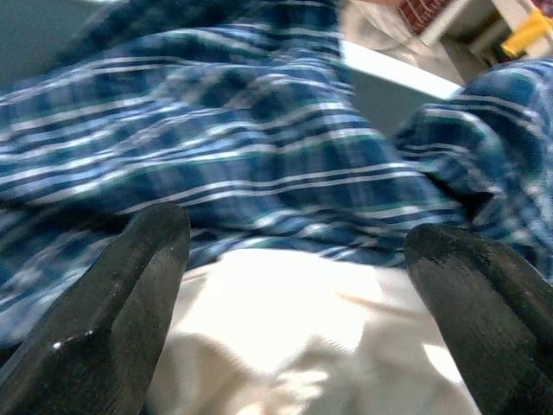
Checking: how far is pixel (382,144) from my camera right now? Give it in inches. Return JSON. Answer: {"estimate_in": 4.9}
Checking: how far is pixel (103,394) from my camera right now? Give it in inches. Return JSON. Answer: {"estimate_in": 2.4}
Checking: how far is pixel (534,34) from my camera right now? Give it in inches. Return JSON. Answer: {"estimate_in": 52.8}
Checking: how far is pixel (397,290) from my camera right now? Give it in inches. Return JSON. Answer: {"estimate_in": 4.4}
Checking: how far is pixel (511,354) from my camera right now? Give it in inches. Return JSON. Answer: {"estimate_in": 2.5}
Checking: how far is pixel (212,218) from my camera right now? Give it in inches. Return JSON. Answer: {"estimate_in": 5.0}
